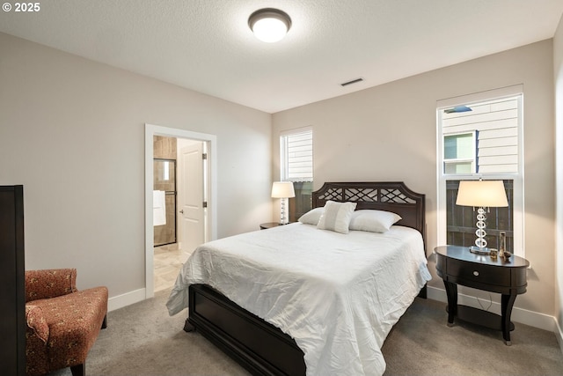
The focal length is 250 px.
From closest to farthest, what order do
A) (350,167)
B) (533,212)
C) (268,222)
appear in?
(533,212) < (350,167) < (268,222)

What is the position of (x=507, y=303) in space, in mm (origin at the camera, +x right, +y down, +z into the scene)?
(1922, 982, 2119)

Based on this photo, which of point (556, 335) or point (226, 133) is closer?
point (556, 335)

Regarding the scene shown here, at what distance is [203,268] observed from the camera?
2240mm

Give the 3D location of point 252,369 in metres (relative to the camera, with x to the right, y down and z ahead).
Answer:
(-0.20, 1.28, 1.75)

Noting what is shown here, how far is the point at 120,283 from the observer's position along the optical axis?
284cm

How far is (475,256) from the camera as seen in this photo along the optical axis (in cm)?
229

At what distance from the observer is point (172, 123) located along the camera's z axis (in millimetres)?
3277

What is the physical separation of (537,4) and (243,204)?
12.7ft

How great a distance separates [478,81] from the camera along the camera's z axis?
104 inches

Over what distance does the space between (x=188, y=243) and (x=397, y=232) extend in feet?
10.9

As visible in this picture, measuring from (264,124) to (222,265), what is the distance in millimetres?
3146

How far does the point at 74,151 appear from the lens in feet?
8.25

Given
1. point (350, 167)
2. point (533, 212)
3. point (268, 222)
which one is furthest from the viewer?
point (268, 222)

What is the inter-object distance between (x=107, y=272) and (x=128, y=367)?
123 cm

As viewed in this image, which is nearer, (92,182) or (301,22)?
(301,22)

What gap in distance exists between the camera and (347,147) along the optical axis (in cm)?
370

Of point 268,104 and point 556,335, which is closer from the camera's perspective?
point 556,335

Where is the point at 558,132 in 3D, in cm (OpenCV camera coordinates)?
(235, -47, 212)

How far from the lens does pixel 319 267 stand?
5.51ft

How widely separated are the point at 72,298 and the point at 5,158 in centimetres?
135

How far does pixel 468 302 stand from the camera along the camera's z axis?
271 centimetres

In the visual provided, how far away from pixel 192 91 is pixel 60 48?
1.40 m
